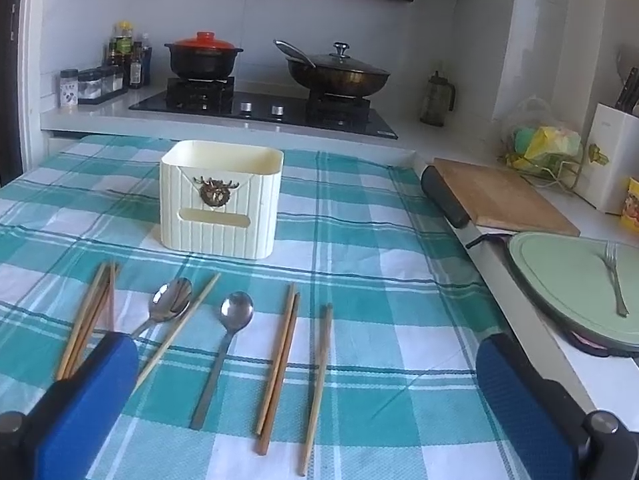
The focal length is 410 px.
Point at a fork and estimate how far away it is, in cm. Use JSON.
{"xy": [610, 246], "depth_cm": 53.3}
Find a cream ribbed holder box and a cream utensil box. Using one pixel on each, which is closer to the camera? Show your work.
Cream ribbed holder box: at (217, 188), depth ≈ 51.2 cm
Cream utensil box: at (621, 140), depth ≈ 72.4 cm
Compare the depths: 51.2 < 72.4
Closer to the camera: cream ribbed holder box
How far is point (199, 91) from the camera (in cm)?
118.5
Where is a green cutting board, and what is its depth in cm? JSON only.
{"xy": [562, 270], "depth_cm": 47.7}
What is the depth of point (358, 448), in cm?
30.3
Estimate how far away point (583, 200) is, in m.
0.857
